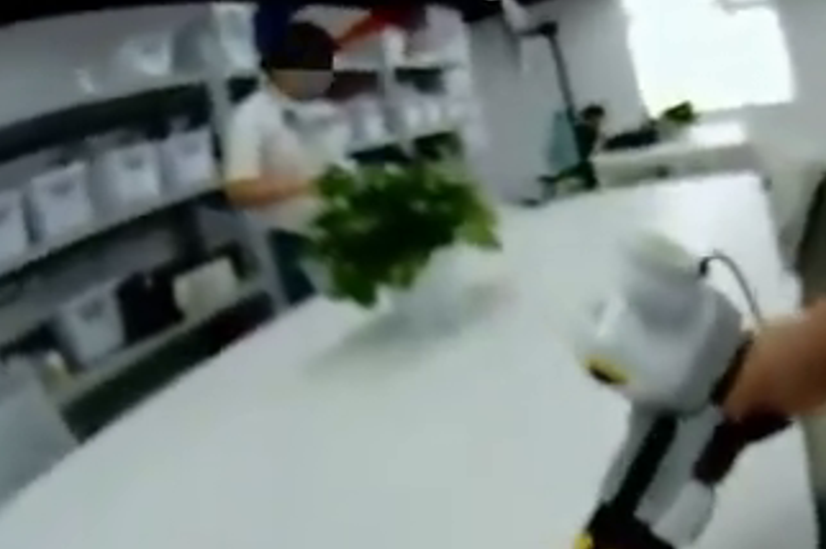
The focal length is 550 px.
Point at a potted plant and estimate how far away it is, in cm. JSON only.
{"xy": [391, 216], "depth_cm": 84.9}
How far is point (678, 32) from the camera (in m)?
4.07
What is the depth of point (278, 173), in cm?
157.3
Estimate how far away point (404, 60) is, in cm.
342.9
